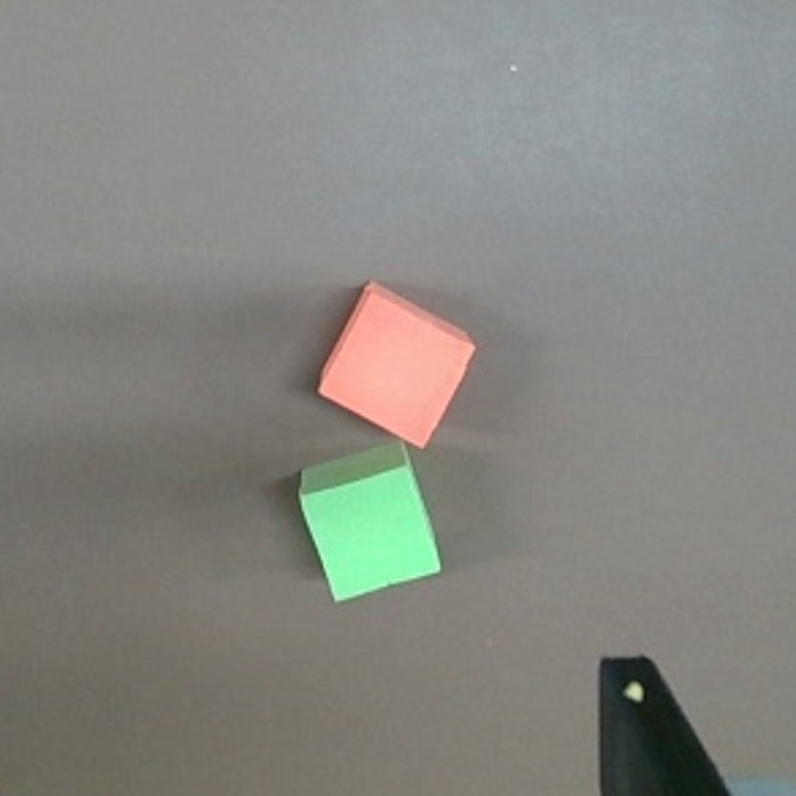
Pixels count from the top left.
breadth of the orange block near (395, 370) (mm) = 63
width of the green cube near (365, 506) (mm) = 59
